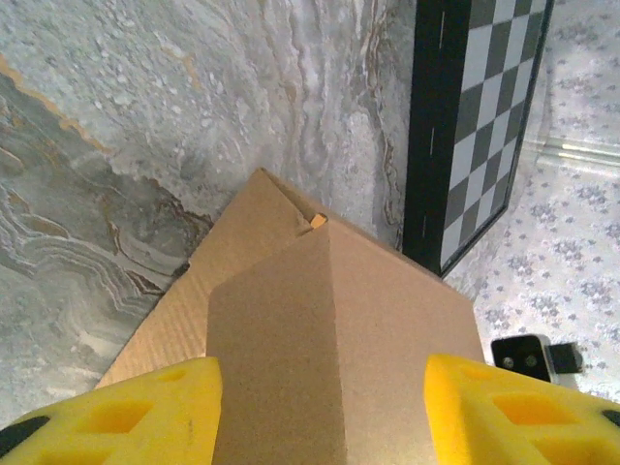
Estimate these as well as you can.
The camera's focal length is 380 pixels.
[INFO] nearest pick (pixel (536, 140), pixel (464, 218)): pixel (464, 218)
[INFO] camera-to-pixel (525, 391) distance: 7.0 cm
[INFO] closest between pixel (470, 100) and pixel (35, 343): pixel (35, 343)
[INFO] distance camera to pixel (165, 207): 17.4 cm
